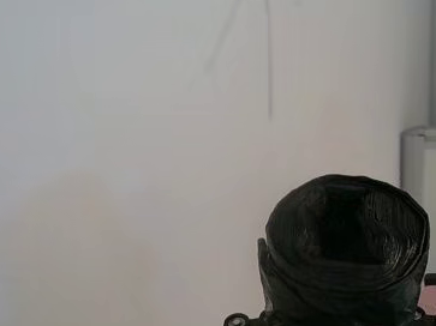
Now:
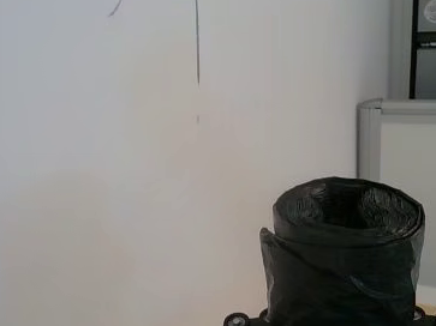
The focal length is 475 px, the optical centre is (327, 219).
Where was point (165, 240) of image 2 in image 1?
[242, 258]
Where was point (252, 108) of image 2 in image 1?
[313, 140]
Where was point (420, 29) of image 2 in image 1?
out of view
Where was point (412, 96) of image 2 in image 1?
out of view
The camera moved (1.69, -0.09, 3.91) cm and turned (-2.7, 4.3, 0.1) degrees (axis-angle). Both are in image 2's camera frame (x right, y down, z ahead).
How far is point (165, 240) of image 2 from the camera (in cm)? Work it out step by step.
In image 1: (242, 258)
Lens distortion: small
Corrected for the turn = (242, 258) rotated by (2.7, -4.3, -0.1) degrees = (205, 236)
Parallax in x = 205 − 165 = 40 px
Pixels from centre = 205 − 327 = -122 px
Depth = (focal length × move right − pixels from centre × move ahead) / parallax = (475 × 1.69 − (-122) × 3.91) / 40 = (802.75 − (-477.02)) / 40 = 1279.77 / 40 = 32.0 cm
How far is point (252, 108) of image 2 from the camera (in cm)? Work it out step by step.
In image 1: (313, 140)
Lens distortion: small
Corrected for the turn = (313, 140) rotated by (2.7, -4.3, -0.1) degrees = (277, 116)
Parallax in x = 277 − 252 = 25 px
Pixels from centre = 277 − 327 = -50 px
Depth = (focal length × move right − pixels from centre × move ahead) / parallax = (475 × 1.69 − (-50) × 3.91) / 25 = (802.75 − (-195.5)) / 25 = 998.25 / 25 = 39.9 cm
